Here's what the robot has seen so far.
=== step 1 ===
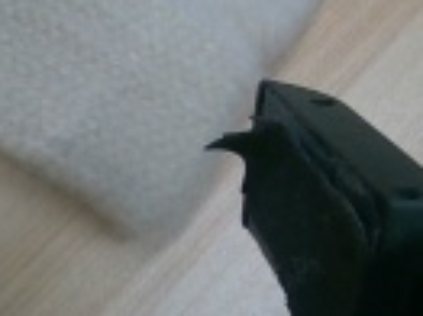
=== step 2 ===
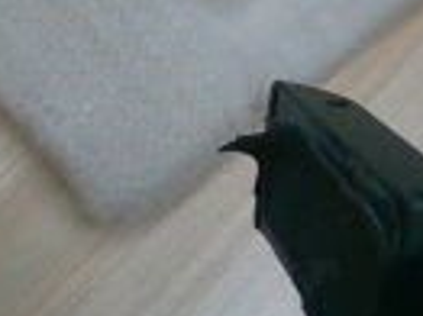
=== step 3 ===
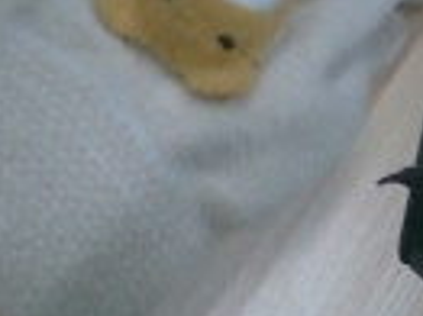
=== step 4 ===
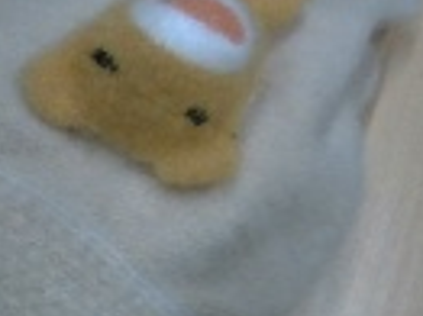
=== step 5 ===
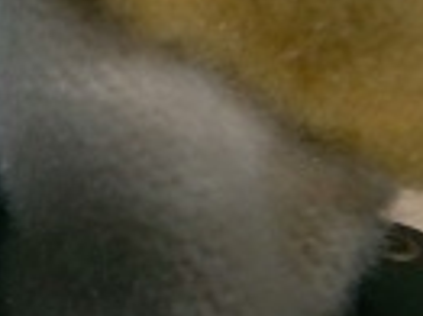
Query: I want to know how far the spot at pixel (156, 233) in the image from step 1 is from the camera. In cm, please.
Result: That's 16.4 cm.
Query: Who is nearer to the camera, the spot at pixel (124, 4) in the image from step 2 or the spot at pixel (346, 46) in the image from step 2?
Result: The spot at pixel (124, 4) in the image from step 2 sits closer.
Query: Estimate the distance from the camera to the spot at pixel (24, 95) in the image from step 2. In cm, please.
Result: The spot at pixel (24, 95) in the image from step 2 sits about 16.3 cm away.
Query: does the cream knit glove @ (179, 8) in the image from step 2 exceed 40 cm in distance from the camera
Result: no
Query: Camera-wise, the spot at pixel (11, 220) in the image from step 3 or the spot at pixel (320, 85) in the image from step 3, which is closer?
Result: Should be the spot at pixel (11, 220) in the image from step 3.
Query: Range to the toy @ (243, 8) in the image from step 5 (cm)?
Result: Roughly 6.9 cm from the viewpoint.
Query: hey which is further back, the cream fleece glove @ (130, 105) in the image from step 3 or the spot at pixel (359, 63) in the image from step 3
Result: The spot at pixel (359, 63) in the image from step 3 is the farther one.
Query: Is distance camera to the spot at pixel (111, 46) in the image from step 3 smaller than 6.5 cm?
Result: no
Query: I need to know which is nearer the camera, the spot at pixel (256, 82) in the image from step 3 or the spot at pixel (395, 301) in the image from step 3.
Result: Going with the spot at pixel (256, 82) in the image from step 3.
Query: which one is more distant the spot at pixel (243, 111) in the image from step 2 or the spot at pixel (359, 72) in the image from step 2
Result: The more distant is the spot at pixel (359, 72) in the image from step 2.
